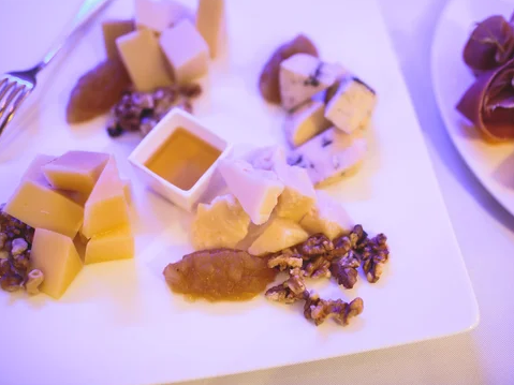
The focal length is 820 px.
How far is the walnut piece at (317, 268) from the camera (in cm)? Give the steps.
Edge pixels: (301, 269), (329, 270)
Real size ≈ 2.1 cm
Size in the image = √((329 - 301)² + (270 - 269)²) = 28 px
Depth = focal length × real size / size in the image = 820 × 2.1 / 28 = 61.5 cm
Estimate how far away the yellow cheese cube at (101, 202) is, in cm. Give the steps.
Edge pixels: (110, 156), (115, 229)
Real size ≈ 5.2 cm
Size in the image = √((115 - 110)² + (229 - 156)²) = 73 px
Depth = focal length × real size / size in the image = 820 × 5.2 / 73 = 58.4 cm
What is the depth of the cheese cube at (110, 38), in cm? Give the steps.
Edge pixels: (117, 19), (117, 59)
Real size ≈ 3.2 cm
Size in the image = 59 - 19 = 40 px
Depth = focal length × real size / size in the image = 820 × 3.2 / 40 = 65.6 cm
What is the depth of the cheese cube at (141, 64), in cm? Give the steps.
Edge pixels: (131, 32), (156, 89)
Real size ≈ 5.0 cm
Size in the image = √((156 - 131)² + (89 - 32)²) = 62 px
Depth = focal length × real size / size in the image = 820 × 5.0 / 62 = 66.1 cm
